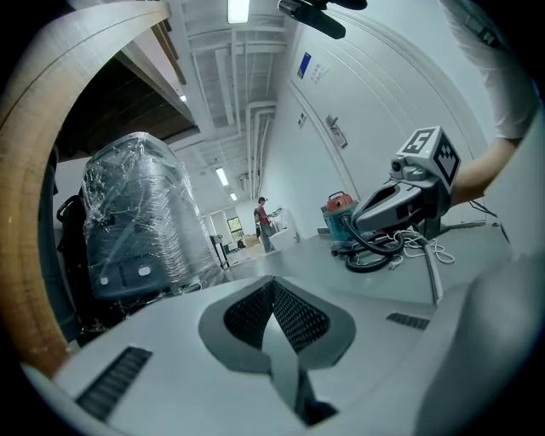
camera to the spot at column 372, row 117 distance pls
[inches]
24.6 in
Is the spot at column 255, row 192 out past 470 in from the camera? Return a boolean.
False
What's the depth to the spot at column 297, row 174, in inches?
81.7 in
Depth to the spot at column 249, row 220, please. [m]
5.215 m
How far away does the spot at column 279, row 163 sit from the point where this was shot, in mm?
2661 mm
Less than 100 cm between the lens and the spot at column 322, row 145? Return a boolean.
False
